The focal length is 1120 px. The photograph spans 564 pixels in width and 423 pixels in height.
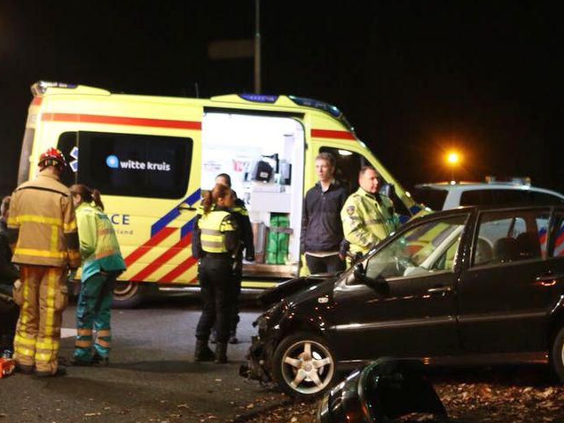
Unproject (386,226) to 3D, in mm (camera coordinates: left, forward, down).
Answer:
(-1031, 11310, 149)

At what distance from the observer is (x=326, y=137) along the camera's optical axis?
48.9 feet

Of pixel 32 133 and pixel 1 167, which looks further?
pixel 1 167

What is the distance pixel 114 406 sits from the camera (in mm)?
8391

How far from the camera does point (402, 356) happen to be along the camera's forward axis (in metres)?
8.79

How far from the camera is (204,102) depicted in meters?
14.9

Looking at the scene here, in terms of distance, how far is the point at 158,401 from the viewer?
8.65 meters

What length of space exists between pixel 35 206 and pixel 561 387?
4.39m

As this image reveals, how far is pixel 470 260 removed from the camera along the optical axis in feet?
28.9

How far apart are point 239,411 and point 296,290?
5.75 ft

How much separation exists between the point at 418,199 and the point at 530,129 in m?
27.9

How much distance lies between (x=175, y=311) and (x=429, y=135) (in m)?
27.4

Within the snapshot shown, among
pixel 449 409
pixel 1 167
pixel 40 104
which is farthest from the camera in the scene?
pixel 1 167

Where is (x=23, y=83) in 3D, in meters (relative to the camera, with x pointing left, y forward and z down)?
(9.14, 39.18, -4.52)

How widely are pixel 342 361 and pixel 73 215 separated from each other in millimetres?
2524

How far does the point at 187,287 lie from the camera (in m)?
15.0

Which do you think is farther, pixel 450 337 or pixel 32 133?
pixel 32 133

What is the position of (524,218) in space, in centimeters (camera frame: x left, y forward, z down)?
(-188, 896, 5)

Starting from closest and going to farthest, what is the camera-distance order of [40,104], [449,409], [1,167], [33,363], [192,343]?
1. [449,409]
2. [33,363]
3. [192,343]
4. [40,104]
5. [1,167]

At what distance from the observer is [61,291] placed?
9341 millimetres

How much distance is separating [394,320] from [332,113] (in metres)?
6.60

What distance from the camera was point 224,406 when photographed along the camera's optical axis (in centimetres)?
852

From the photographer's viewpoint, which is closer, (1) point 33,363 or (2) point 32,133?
(1) point 33,363
